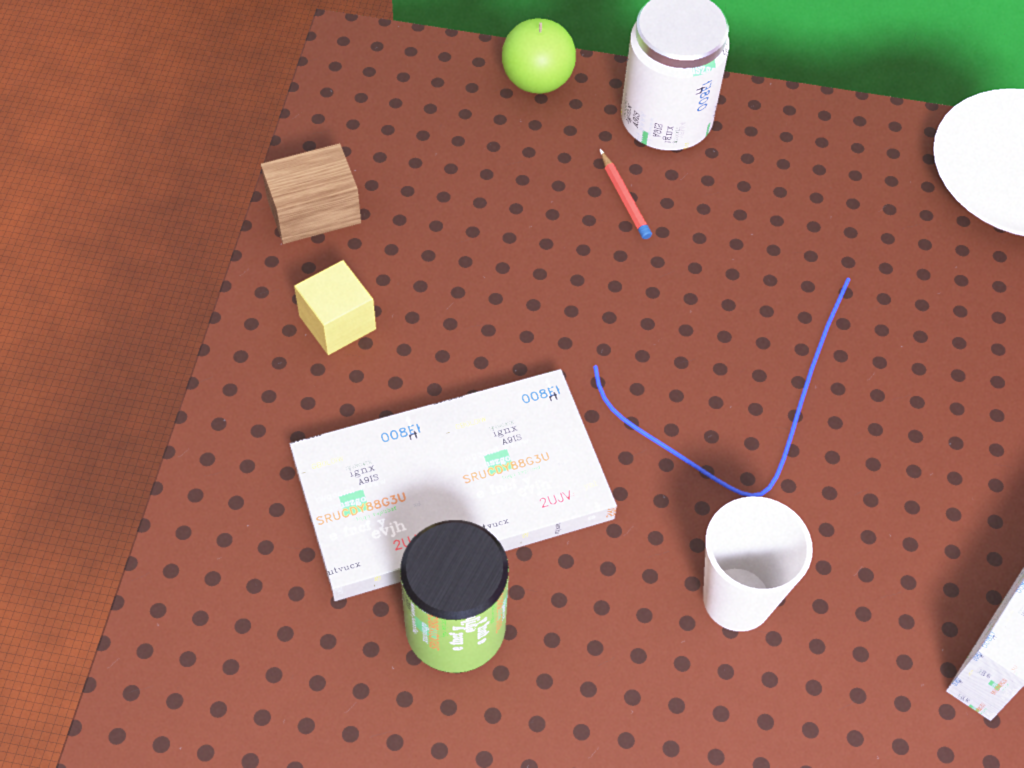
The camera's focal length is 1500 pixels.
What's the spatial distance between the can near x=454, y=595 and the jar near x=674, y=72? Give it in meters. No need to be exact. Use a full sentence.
As the crow flies, the can near x=454, y=595 to the jar near x=674, y=72 is 0.5 meters.
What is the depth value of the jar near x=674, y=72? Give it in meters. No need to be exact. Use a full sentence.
Measured from the camera, the jar near x=674, y=72 is 1.3 meters away.
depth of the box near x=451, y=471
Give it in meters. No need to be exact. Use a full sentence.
The range from the camera to the box near x=451, y=471 is 1.2 meters.
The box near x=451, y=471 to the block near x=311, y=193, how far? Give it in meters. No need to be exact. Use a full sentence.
As the crow flies, the box near x=451, y=471 to the block near x=311, y=193 is 0.3 meters.
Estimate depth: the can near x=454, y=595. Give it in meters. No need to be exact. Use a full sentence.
The camera is separated from the can near x=454, y=595 by 1.0 meters.
